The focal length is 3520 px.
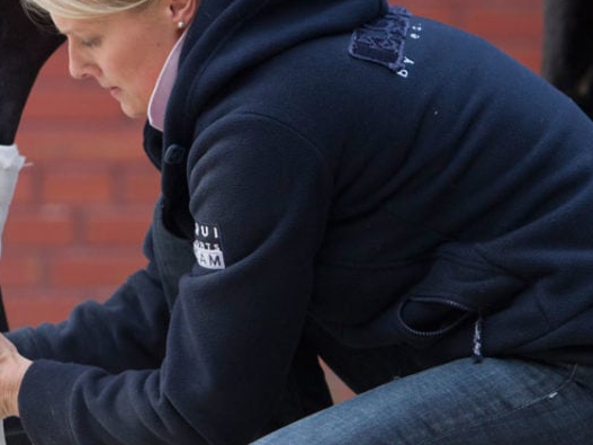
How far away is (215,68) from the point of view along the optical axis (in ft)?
14.7

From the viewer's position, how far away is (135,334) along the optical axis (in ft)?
17.7

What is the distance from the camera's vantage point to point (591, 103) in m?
7.31

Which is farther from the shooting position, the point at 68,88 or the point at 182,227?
the point at 68,88

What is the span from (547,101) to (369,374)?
555 mm

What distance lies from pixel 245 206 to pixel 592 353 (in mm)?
577

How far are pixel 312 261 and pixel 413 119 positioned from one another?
0.23 metres

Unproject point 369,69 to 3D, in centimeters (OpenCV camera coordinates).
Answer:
(10, -20, 459)

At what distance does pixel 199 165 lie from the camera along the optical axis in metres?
4.46

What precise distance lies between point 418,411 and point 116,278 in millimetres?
6414

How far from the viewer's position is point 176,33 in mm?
4709

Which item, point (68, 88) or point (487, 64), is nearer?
point (487, 64)

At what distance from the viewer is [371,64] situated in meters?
4.60

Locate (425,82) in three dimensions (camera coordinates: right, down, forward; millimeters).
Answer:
(170, -183, 4634)

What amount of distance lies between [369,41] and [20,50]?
0.59 meters

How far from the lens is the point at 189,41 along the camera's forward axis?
4600mm

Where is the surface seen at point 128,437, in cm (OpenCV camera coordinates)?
(-22, 28, 460)

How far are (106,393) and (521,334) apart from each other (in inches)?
21.8

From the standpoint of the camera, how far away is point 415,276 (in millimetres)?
4688

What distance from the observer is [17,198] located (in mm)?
10914
